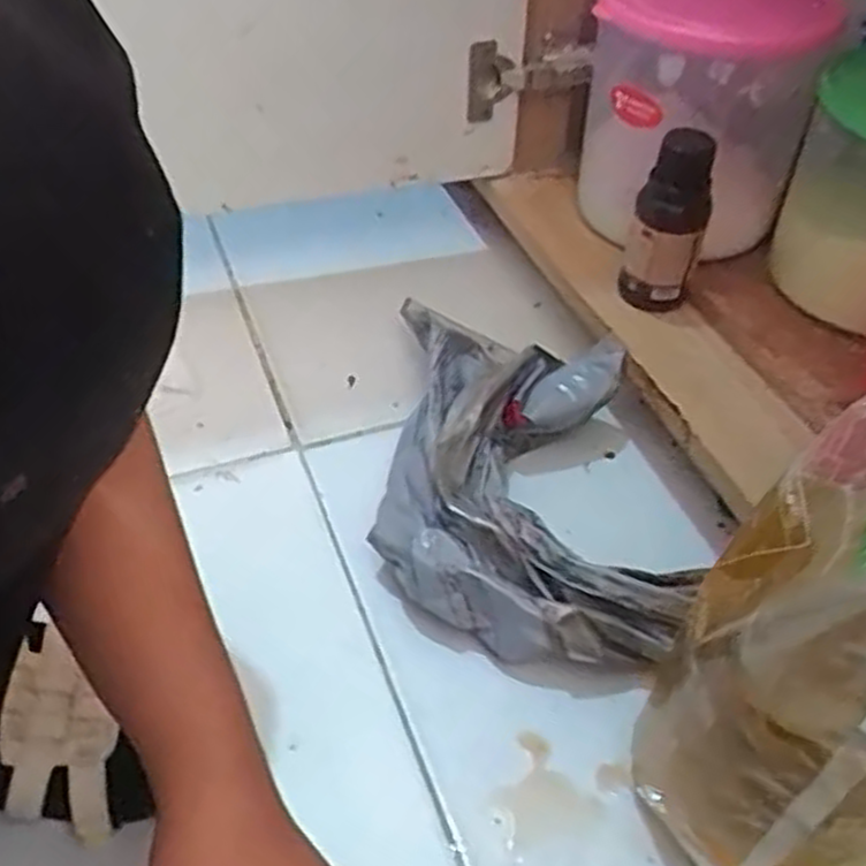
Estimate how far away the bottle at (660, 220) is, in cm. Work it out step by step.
Edges: (700, 130), (642, 311)
Actual size ~ 12.2 cm
Size in the image = sqrt((700 - 642)**2 + (311 - 130)**2) = 190 px
Focal length ~ 900 px
Depth = focal length * actual size / size in the image = 900 * 12.2 / 190 = 57.8 cm
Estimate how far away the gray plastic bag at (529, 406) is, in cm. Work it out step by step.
Edges: (534, 344), (534, 665)
Actual size ~ 20.3 cm
Size in the image = 665 - 344 = 321 px
Depth = focal length * actual size / size in the image = 900 * 20.3 / 321 = 56.9 cm
